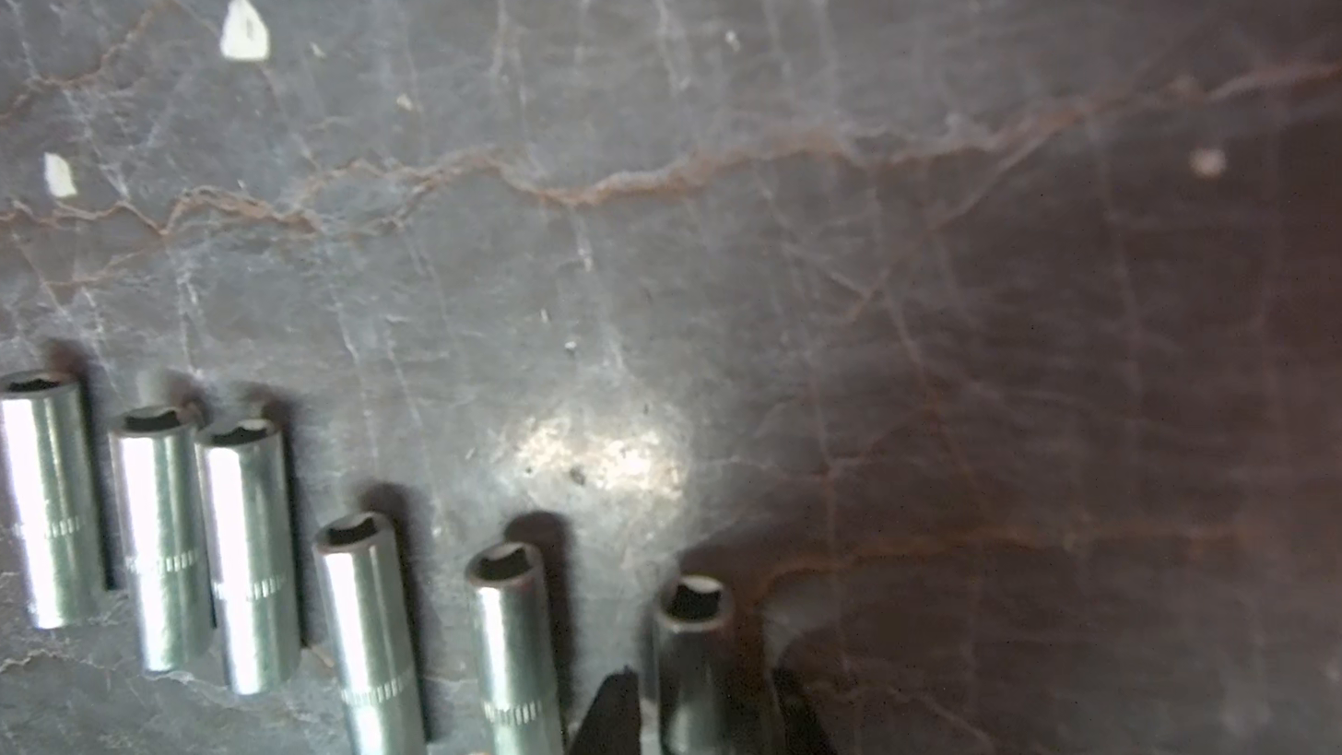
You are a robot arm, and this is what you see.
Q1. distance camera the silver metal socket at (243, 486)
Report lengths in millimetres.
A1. 101 mm

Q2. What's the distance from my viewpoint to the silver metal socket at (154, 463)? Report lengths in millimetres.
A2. 104 mm

